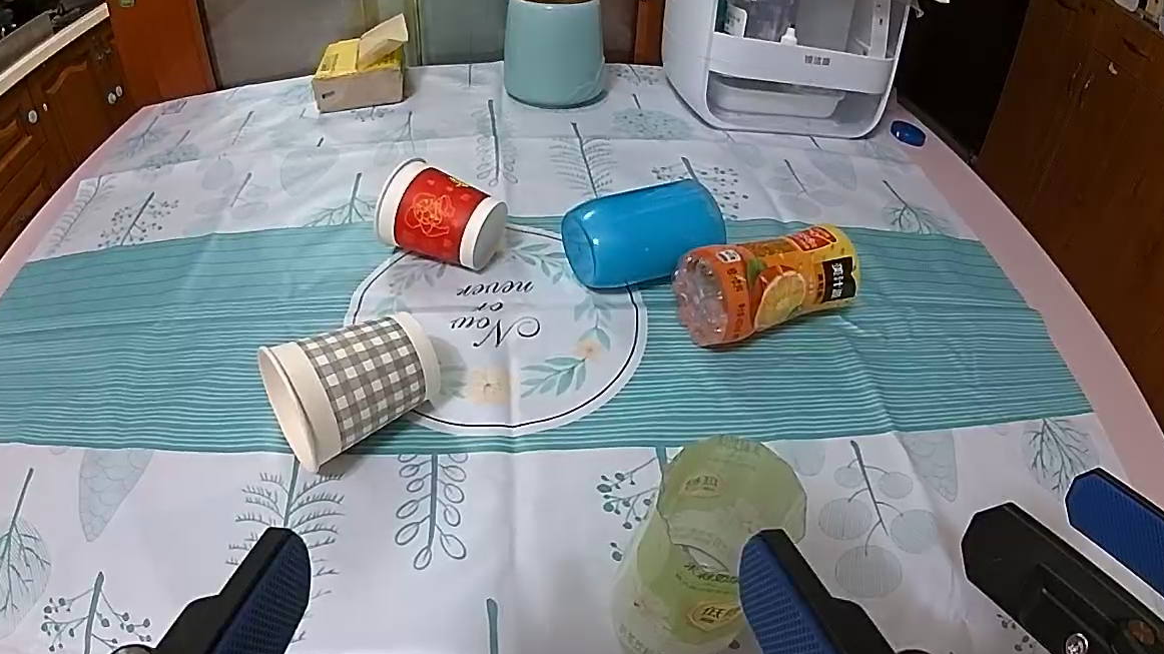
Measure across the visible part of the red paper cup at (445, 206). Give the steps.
True size ≈ 6.1 cm
Edges: (424, 258), (458, 178)
Size in the image = √((458 - 424)² + (258 - 178)²) = 87 px
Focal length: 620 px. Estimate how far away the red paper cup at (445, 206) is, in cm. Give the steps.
Depth = focal length × true size / size in the image = 620 × 6.1 / 87 = 43.5 cm
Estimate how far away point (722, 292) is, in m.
0.352
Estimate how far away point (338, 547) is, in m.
0.301
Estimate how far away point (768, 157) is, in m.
0.576
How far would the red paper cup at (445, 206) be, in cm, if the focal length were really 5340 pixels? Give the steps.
Depth = focal length × true size / size in the image = 5340 × 6.1 / 87 = 374.4 cm
